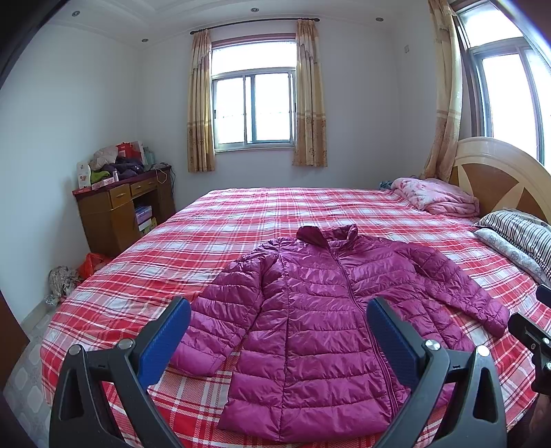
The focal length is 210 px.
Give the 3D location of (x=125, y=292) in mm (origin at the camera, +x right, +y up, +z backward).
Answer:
(-392, -143, -434)

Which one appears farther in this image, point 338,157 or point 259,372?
point 338,157

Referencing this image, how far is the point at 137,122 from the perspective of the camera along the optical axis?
206.1 cm

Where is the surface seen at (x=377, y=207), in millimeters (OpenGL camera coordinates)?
(560, 163, -1078)

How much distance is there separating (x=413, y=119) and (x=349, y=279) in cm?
221.6

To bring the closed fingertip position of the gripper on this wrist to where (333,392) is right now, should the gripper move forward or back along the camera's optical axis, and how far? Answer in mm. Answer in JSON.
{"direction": "forward", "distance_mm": 105}

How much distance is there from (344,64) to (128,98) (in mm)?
2711

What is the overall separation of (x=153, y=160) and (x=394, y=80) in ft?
10.493

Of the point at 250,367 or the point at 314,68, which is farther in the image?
the point at 314,68

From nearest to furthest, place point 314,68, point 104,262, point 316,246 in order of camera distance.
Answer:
point 316,246
point 104,262
point 314,68

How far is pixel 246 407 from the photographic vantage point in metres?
0.217

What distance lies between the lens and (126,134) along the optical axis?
193.0 centimetres

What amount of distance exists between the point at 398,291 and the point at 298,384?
0.304 metres

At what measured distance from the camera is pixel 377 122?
1.995 m

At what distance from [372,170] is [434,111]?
106.8cm

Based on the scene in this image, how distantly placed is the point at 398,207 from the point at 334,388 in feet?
3.706

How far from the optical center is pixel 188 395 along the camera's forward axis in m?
0.233

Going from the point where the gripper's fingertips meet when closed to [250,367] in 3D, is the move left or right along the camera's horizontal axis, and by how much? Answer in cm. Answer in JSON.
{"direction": "left", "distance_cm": 4.0}

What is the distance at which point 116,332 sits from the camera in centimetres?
30.8

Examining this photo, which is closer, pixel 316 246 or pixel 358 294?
pixel 358 294

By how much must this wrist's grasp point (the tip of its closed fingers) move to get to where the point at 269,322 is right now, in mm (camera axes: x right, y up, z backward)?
(-14, -119, -233)

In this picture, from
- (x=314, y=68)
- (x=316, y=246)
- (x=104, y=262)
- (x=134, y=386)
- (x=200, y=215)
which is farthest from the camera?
(x=314, y=68)

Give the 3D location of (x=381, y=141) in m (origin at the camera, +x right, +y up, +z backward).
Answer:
(1.214, 1.120, -2.075)

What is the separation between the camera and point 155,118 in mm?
2103

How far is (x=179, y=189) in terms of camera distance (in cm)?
246.4

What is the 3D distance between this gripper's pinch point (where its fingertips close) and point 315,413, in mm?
220

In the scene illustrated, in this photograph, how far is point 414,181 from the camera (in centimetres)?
118.8
